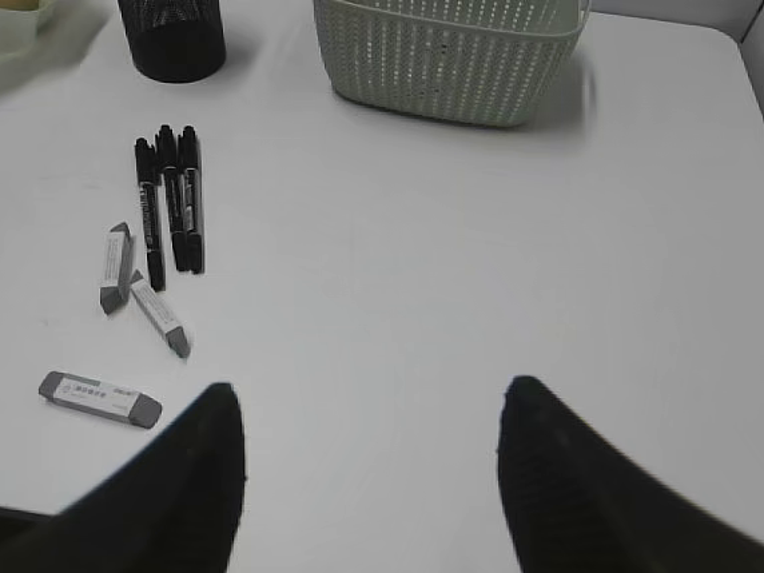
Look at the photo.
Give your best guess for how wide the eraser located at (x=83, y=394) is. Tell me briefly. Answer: Somewhere near 17 millimetres.
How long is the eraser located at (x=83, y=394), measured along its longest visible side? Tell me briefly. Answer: Approximately 64 millimetres.
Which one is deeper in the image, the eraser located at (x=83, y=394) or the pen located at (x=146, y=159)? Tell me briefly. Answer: The pen sits farther back.
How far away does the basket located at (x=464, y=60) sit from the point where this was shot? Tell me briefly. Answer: It's 466 millimetres away.
